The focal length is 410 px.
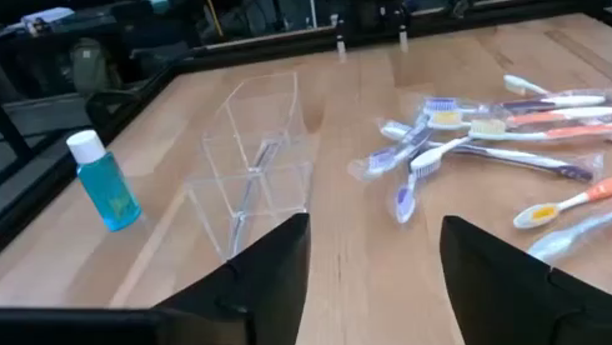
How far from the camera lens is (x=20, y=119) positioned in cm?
355.6

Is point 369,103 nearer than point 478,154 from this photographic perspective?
No

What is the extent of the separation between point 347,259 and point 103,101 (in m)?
0.503

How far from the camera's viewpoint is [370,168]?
314mm

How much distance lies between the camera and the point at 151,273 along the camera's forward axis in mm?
323

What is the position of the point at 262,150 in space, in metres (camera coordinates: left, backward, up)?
(0.046, -0.449, 0.024)

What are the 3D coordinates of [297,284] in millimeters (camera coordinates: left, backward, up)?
(2, -88, -24)

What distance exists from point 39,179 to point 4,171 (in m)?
2.767

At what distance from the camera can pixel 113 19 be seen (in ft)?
6.408

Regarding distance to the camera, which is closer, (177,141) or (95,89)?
(177,141)

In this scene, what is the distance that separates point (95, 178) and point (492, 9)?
0.656 meters

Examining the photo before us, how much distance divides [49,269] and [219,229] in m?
0.145

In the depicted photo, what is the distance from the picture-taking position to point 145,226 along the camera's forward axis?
377 mm

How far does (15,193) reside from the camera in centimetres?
242.3

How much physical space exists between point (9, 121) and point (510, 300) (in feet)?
11.184

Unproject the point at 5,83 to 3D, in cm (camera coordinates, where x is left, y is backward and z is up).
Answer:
(280.8, -396.0, 84.1)

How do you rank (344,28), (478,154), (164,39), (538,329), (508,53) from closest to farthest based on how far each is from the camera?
(538,329) < (478,154) < (508,53) < (344,28) < (164,39)

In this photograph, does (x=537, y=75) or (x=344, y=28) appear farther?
(x=344, y=28)

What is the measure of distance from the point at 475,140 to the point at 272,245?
0.315 meters

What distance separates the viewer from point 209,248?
33.4 centimetres

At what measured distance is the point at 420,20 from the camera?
0.688m

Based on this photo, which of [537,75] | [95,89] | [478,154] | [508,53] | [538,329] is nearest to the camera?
[538,329]

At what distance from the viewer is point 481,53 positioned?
1.846ft
